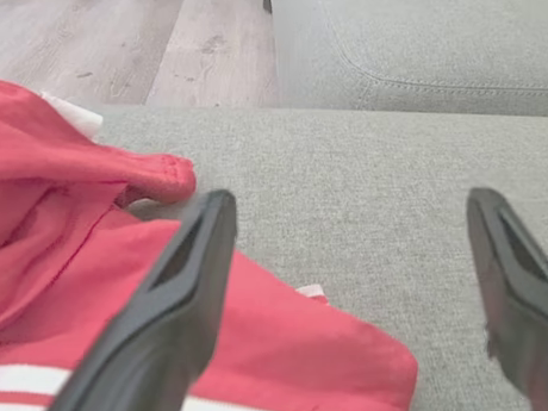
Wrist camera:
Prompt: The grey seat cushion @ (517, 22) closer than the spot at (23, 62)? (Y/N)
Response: Y.

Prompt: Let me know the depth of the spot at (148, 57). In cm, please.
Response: About 140 cm.

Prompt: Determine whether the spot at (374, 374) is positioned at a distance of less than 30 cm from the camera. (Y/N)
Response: Y.

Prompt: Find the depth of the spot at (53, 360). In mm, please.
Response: I'd say 183 mm.

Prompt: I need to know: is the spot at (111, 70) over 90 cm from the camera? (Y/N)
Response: Y.

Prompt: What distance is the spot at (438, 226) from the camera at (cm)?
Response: The camera is 25 cm from the spot at (438, 226).

